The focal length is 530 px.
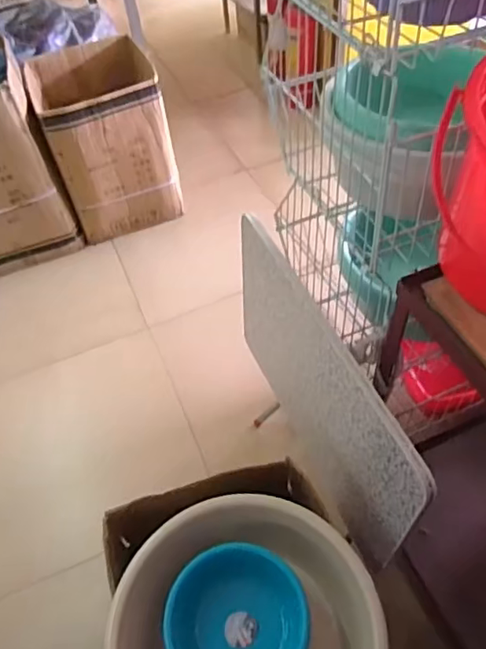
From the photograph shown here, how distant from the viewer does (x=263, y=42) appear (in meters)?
2.35

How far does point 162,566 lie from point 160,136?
1321mm

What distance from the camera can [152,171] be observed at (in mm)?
1758

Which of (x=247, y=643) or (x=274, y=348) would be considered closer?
(x=247, y=643)

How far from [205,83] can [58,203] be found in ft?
4.47

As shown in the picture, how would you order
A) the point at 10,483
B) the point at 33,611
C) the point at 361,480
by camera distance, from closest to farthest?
the point at 361,480 < the point at 33,611 < the point at 10,483

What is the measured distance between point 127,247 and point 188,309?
37.5 cm

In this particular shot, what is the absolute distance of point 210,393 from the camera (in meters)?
1.51

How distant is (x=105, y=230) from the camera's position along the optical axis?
1863 mm

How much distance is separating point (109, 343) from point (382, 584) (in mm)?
1018

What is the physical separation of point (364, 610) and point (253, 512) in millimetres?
208

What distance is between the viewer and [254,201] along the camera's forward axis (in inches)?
75.75

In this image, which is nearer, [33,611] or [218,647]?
[218,647]

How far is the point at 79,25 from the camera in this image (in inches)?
73.35

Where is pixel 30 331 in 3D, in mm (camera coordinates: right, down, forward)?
(-667, 21, 1662)

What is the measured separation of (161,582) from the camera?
30.85 inches

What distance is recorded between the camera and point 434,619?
1.05 m

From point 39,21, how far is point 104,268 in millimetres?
993

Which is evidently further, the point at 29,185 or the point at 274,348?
the point at 29,185

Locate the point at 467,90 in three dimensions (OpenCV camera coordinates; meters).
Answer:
(0.223, -0.232, 0.524)

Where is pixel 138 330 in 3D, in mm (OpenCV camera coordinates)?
(-331, 18, 1671)

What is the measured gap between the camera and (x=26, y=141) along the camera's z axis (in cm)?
151.7

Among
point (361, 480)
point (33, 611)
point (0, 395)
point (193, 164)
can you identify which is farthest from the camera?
point (193, 164)
